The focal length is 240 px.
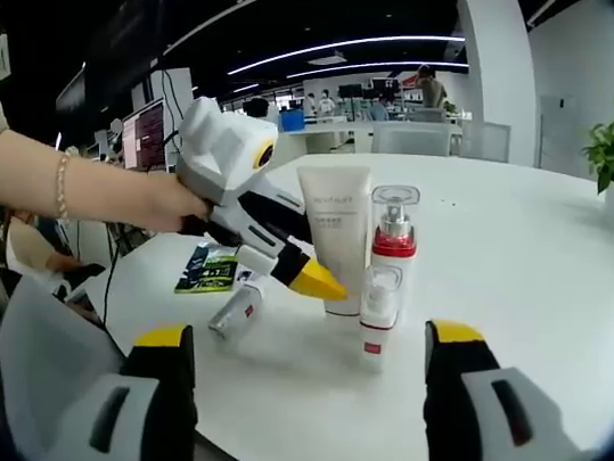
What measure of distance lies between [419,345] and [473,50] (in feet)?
9.520

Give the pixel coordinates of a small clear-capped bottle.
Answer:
[378, 311]

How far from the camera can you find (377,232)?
193 millimetres

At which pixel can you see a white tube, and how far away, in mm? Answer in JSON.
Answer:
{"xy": [337, 231], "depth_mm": 203}

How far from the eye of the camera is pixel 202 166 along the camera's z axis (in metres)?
0.164

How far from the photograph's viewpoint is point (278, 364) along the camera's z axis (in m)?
0.230

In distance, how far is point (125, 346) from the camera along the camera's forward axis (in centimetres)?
24.4

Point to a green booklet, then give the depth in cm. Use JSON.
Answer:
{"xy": [209, 269], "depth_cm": 40.3}

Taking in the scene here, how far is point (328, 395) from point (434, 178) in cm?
71.5

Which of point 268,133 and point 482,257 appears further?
point 482,257

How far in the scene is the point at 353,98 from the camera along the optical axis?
15.246 feet

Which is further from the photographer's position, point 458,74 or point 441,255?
point 458,74

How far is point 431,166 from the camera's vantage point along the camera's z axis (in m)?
0.801

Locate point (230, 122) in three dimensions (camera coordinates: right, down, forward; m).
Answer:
(-0.058, -0.081, 0.161)

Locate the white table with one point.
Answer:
(539,288)

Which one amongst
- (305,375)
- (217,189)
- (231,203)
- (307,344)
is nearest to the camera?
(217,189)

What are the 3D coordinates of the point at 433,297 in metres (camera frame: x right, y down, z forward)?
(0.167, 0.091, 0.277)

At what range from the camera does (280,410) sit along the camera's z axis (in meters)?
0.180

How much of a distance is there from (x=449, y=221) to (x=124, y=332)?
63.3 centimetres

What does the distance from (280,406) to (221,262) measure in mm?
293

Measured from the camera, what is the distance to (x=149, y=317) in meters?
0.303
